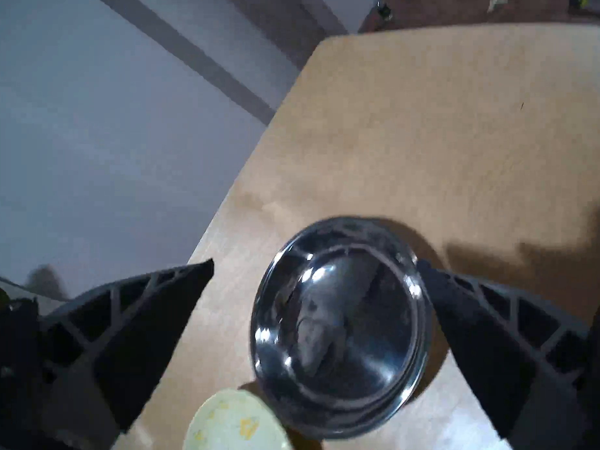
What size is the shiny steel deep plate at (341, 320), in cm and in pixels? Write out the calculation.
Real size: about 19.1 cm
Edges: (341, 217), (341, 437)
Size in pixels = 437 - 217 = 220 px
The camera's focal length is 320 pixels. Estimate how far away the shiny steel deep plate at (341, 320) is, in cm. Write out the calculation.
Distance = focal length * real size / size in pixels = 320 * 19.1 / 220 = 27.8 cm
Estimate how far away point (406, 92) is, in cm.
40.6
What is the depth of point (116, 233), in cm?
149.5
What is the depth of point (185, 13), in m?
1.48
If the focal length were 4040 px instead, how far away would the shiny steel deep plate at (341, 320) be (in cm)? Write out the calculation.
Distance = focal length * real size / size in pixels = 4040 * 19.1 / 220 = 350.7 cm
